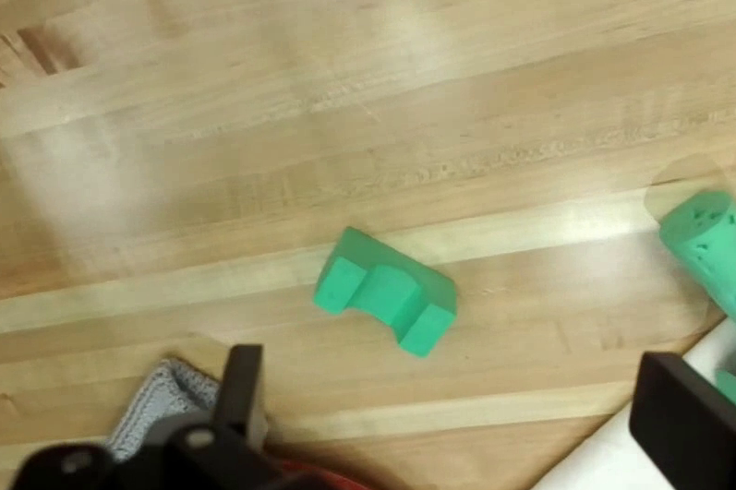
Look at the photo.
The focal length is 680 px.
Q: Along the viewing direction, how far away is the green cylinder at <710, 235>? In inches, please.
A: ~13.1 inches
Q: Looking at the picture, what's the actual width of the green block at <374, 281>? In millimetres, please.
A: ~40 millimetres
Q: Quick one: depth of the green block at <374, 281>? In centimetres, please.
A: ~39.0 centimetres
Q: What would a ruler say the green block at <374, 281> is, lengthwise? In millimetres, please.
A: ~79 millimetres
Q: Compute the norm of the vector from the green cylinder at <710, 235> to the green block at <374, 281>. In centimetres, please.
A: ~17.2 centimetres
